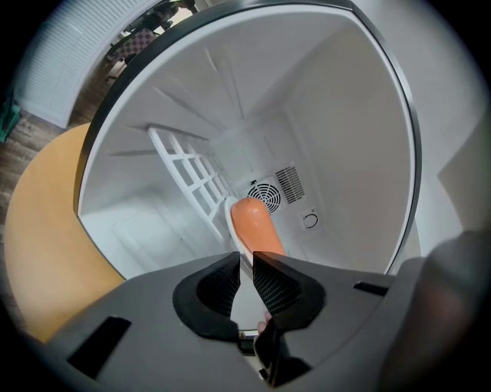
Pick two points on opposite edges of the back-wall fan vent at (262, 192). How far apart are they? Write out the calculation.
Actual size ≈ 7.8 cm
Edges: (253, 185), (279, 205)
Apparent size = sqrt((279 - 253)^2 + (205 - 185)^2) = 33 px
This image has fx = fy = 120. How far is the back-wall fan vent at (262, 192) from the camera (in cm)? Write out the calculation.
Distance from the camera = focal length * actual size / apparent size = 120 * 7.8 / 33 = 28.4 cm
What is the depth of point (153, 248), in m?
0.200
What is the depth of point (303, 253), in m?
0.273
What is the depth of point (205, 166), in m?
0.162
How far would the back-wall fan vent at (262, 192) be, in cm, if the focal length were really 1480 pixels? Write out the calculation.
Distance from the camera = focal length * actual size / apparent size = 1480 * 7.8 / 33 = 349.8 cm
